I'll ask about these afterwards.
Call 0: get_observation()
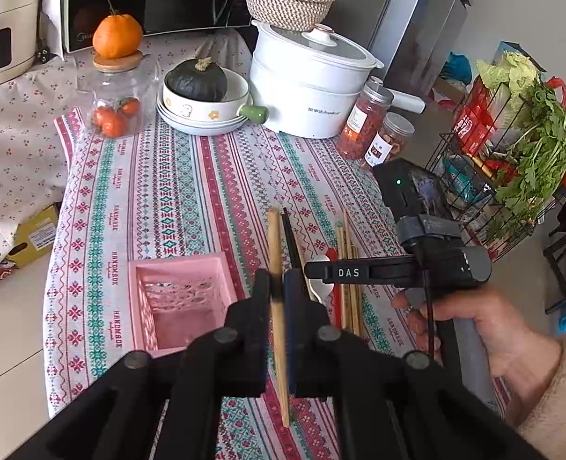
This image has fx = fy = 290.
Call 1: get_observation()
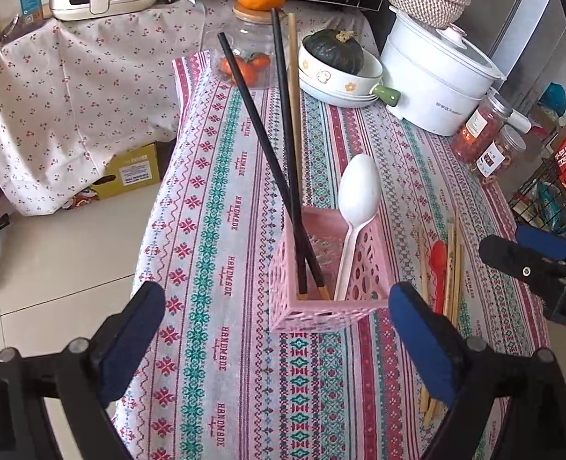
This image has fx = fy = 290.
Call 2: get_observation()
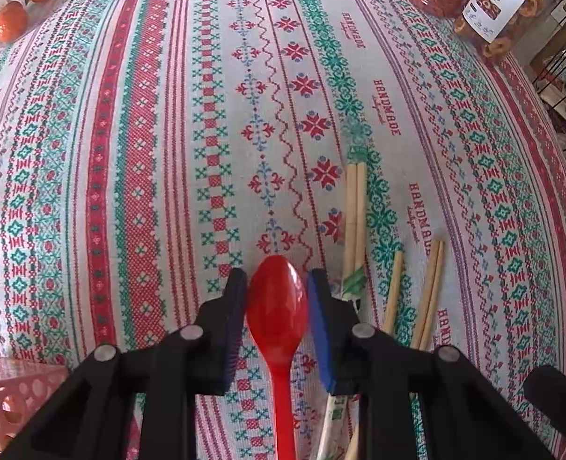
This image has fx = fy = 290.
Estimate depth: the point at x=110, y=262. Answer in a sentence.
The distance from the camera to the point at x=110, y=262 is 127 millimetres.

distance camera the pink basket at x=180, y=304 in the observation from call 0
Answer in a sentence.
Seen from the camera, the pink basket at x=180, y=304 in the observation from call 0 lies at a depth of 259 millimetres.

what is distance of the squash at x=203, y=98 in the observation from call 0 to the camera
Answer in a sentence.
The depth of the squash at x=203, y=98 in the observation from call 0 is 401 millimetres.

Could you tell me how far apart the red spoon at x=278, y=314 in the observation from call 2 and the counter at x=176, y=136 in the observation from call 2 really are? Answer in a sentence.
A straight line from the red spoon at x=278, y=314 in the observation from call 2 to the counter at x=176, y=136 in the observation from call 2 would be 104 millimetres long.

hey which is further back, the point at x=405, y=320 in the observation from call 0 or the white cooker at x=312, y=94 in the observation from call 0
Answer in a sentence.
Between the point at x=405, y=320 in the observation from call 0 and the white cooker at x=312, y=94 in the observation from call 0, the object deeper in the scene is the white cooker at x=312, y=94 in the observation from call 0.

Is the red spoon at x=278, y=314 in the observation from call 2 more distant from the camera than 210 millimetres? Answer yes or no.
no

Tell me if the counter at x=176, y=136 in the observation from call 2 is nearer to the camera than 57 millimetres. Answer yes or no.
no

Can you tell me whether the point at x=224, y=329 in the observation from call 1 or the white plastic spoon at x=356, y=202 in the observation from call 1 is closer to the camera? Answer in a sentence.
Weighing the point at x=224, y=329 in the observation from call 1 against the white plastic spoon at x=356, y=202 in the observation from call 1 for camera distance, the nearer is the white plastic spoon at x=356, y=202 in the observation from call 1.

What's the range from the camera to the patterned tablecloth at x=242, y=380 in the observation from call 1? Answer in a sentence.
The image puts the patterned tablecloth at x=242, y=380 in the observation from call 1 at a depth of 222 millimetres.

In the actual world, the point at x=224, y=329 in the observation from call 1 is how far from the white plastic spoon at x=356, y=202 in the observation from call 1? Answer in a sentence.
The white plastic spoon at x=356, y=202 in the observation from call 1 lies at a distance from the point at x=224, y=329 in the observation from call 1 of about 156 millimetres.

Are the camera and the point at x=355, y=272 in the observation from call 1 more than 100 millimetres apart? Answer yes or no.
yes

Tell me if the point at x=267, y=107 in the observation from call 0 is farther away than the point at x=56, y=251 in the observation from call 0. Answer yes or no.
yes

